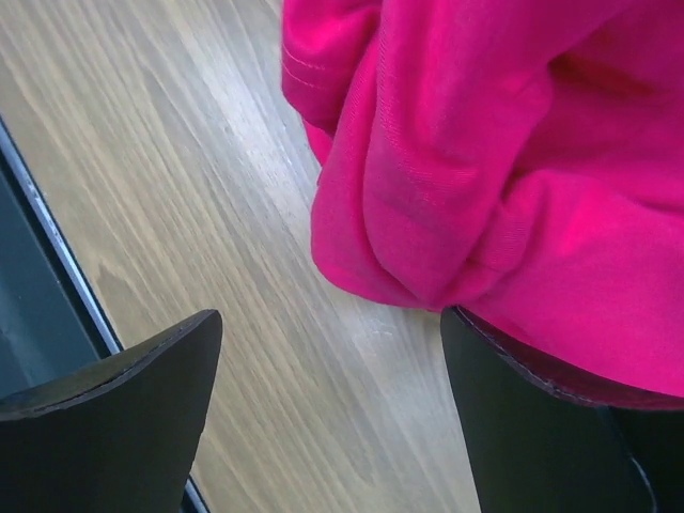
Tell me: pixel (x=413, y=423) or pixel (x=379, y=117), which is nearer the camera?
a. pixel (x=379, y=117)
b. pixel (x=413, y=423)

a. pixel (x=379, y=117)

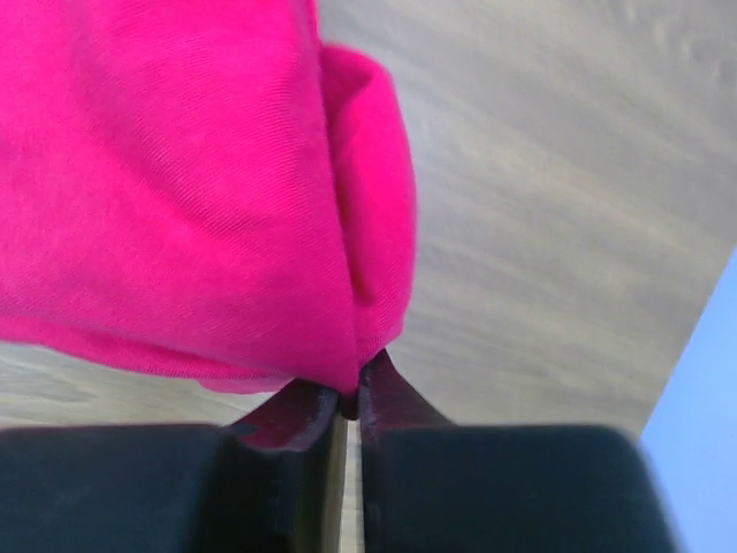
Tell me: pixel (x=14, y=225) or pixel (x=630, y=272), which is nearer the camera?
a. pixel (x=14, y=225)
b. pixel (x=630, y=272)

a. pixel (x=14, y=225)

